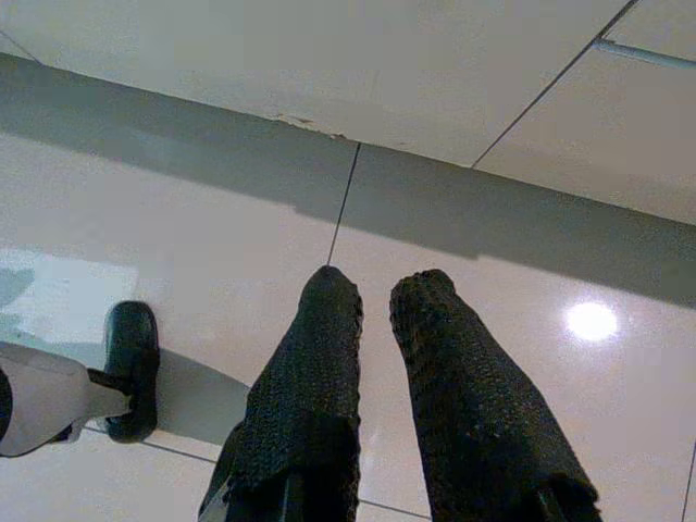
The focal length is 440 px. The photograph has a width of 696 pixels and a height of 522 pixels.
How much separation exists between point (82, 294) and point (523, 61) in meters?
0.652

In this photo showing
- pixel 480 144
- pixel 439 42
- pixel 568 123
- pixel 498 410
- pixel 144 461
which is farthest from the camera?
pixel 144 461

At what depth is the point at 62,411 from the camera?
41.7cm

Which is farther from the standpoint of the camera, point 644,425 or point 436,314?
point 644,425

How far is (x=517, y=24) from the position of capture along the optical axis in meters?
0.306

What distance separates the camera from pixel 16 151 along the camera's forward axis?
0.671m

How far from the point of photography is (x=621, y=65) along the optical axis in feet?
1.059

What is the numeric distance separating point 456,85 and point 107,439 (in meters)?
0.657

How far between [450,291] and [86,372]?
50.7 cm

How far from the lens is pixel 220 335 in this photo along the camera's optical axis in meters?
0.639

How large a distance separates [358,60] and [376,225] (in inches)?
11.38

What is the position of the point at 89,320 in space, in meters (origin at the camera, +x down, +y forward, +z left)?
(0.098, 0.645, 0.385)

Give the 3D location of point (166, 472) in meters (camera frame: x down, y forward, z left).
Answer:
(0.311, 0.618, 0.259)

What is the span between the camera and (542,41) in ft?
1.040

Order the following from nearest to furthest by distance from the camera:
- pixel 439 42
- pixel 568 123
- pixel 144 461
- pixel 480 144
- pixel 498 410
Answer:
pixel 498 410
pixel 439 42
pixel 568 123
pixel 480 144
pixel 144 461

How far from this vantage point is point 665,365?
2.124ft

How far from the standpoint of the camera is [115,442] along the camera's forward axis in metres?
0.598

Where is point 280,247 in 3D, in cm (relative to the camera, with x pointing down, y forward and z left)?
(-1.1, 65.0, 10.2)

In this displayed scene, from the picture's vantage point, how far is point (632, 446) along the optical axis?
25.01 inches

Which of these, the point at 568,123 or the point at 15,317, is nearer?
the point at 568,123

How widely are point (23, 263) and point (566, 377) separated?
0.832m

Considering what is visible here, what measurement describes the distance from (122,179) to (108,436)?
379 mm
